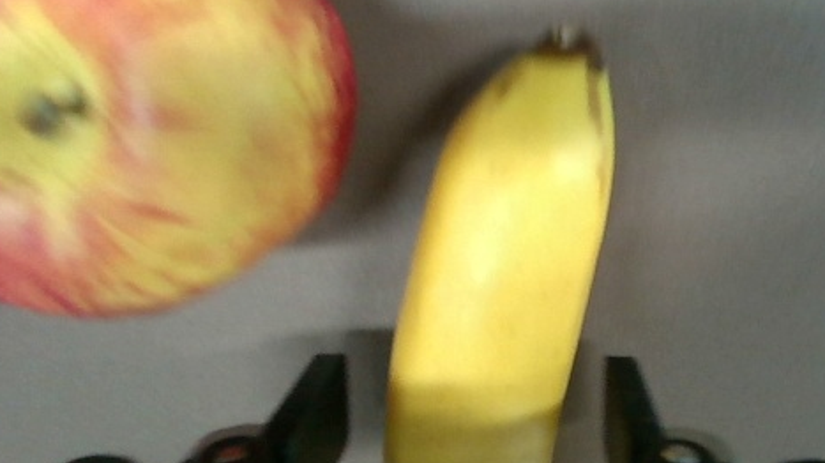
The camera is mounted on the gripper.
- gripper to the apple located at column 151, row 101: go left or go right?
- Left.
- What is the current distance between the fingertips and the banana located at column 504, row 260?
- 58 millimeters.
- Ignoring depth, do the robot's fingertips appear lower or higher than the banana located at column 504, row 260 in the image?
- Lower.
